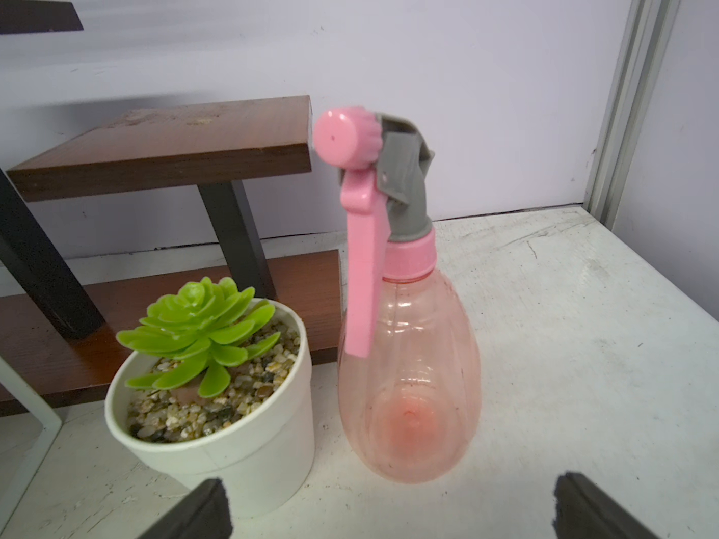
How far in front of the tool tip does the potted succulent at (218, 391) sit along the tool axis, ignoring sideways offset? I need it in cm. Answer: roughly 4.9 cm
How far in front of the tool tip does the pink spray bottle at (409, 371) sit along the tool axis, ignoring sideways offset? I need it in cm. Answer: roughly 6.9 cm
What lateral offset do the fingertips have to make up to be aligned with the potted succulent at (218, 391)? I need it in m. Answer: 0.073 m left
